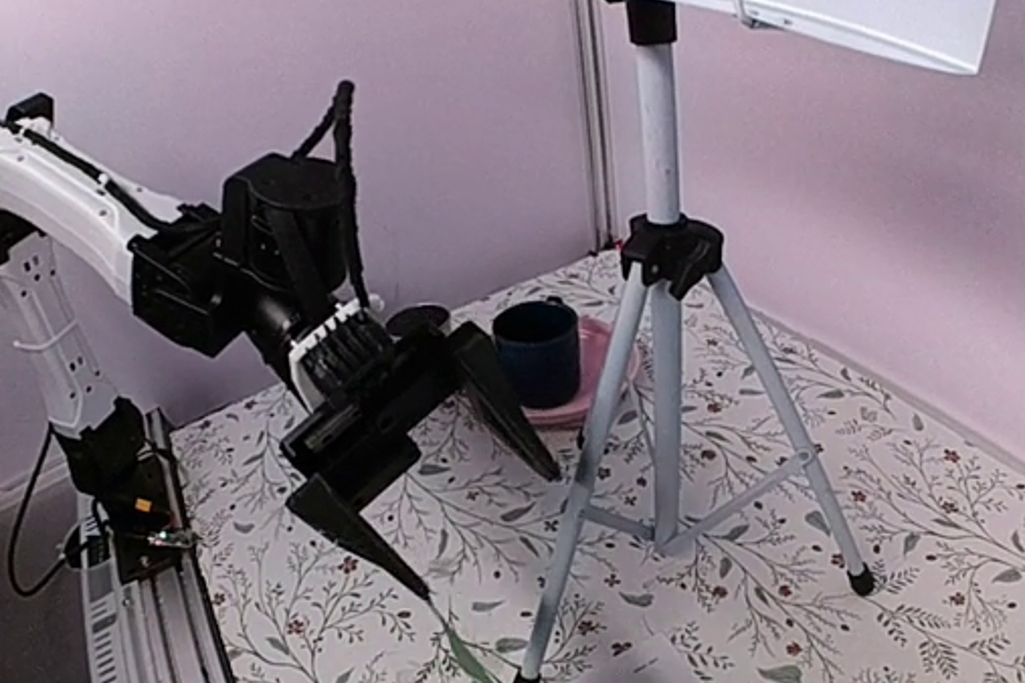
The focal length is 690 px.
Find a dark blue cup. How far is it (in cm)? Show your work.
Pixel: (540, 324)
Endpoints: (531, 301), (550, 407)
Size in the image = √((550 − 531)² + (407 − 301)²) = 108 px
Real size ≈ 11.8 cm
Distance from the camera = focal length × real size ÷ size in the image = 690 × 11.8 ÷ 108 = 75.4 cm
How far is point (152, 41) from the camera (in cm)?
61.6
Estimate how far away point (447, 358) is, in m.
0.339
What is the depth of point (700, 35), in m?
0.737
